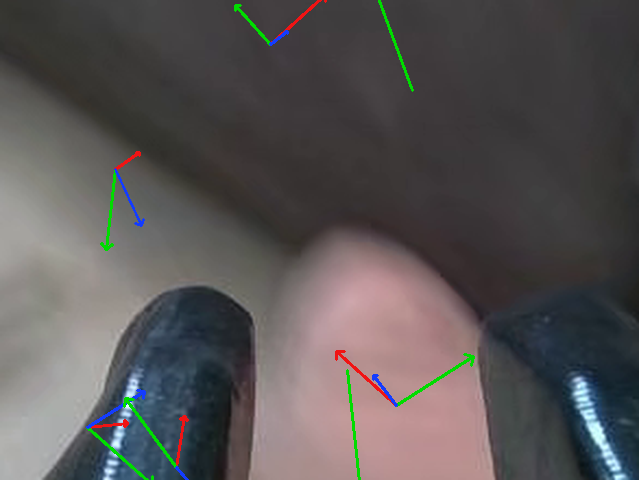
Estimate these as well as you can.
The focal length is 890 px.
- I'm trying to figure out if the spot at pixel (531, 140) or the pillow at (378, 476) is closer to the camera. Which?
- the spot at pixel (531, 140)
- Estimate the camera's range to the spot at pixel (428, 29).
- 43 cm
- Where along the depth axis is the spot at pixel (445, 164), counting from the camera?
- 43 cm
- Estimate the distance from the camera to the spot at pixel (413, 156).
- 44 cm
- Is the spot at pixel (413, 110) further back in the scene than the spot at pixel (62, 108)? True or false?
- false
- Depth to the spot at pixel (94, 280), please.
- 89 cm
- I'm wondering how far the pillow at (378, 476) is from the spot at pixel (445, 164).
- 17 cm
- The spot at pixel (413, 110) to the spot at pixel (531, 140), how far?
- 6 cm
